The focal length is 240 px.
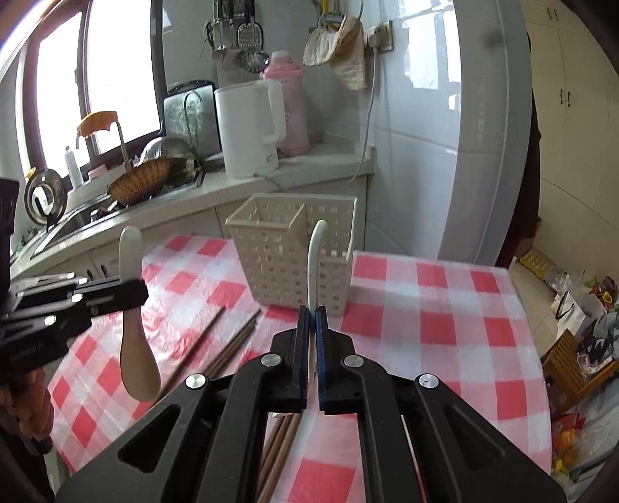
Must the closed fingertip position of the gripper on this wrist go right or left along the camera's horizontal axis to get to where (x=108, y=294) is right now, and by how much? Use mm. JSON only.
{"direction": "left", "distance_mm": 126}

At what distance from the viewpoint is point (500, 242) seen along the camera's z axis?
503 mm

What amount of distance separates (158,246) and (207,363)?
399 mm

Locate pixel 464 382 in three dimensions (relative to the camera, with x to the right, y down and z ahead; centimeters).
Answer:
(19.4, 16.0, 22.4)

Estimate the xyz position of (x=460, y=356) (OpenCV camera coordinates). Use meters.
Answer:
(0.201, 0.136, 0.255)

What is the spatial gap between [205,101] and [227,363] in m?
1.04

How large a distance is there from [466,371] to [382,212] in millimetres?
532

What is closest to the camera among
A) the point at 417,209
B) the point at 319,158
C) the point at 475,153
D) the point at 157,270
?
the point at 475,153

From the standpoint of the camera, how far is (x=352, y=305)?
0.35 meters

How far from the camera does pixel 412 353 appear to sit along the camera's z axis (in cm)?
27.4

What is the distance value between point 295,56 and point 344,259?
0.89 meters

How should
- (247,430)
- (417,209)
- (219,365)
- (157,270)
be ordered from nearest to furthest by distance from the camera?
(247,430) < (219,365) < (157,270) < (417,209)

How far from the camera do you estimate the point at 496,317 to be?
292mm

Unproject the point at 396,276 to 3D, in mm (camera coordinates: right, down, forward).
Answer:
(147, 36, 394)

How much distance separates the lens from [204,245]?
0.52 metres

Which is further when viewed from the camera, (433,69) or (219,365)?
(433,69)

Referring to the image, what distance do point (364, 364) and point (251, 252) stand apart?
0.24 metres

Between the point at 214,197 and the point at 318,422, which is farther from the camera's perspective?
the point at 214,197

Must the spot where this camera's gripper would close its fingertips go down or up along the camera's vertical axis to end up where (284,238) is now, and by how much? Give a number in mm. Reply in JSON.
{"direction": "up", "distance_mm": 56}

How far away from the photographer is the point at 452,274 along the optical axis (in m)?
0.39

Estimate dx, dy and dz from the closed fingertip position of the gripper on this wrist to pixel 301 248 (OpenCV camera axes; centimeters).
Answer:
(-1.2, -4.4, 14.3)

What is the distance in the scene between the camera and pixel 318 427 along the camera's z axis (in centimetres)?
21.0

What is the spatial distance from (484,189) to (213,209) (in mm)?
683

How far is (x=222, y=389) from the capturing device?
0.232 ft

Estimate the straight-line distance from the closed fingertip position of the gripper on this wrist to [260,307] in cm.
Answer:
24.9

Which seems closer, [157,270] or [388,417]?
[388,417]

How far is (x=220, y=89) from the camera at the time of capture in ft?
1.48
